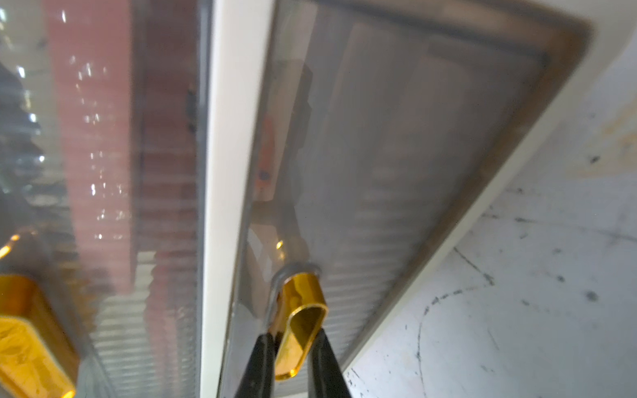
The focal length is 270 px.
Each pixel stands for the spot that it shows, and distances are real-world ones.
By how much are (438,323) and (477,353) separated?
0.055 ft

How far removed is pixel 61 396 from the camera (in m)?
0.077

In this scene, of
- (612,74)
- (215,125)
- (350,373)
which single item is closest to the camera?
(215,125)

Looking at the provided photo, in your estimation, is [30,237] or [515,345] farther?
[515,345]

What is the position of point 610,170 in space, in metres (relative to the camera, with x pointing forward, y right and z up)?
(0.081, 0.076, 0.007)

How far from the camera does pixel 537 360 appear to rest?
0.306 feet

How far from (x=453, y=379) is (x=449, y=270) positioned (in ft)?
0.128

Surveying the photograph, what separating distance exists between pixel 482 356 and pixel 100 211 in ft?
0.419

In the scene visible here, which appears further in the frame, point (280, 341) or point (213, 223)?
point (280, 341)

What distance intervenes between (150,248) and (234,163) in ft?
0.108

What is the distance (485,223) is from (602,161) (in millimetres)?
35

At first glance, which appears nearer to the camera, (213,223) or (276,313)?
(213,223)

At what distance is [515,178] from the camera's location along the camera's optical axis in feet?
0.331

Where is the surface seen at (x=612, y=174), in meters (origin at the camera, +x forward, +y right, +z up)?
(0.081, 0.076, 0.006)

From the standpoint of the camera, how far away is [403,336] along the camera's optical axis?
14.0 cm

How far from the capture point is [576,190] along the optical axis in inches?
3.43

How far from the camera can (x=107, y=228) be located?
0.191 feet

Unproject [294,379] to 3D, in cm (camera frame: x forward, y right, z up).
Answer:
(12.5, -1.2, -7.5)

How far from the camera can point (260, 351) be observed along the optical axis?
79mm

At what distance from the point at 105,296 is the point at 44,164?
4.0 centimetres

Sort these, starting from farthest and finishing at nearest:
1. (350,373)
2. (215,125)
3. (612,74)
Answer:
1. (350,373)
2. (612,74)
3. (215,125)

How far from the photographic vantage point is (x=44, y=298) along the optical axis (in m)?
0.062

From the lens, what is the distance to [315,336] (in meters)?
0.084
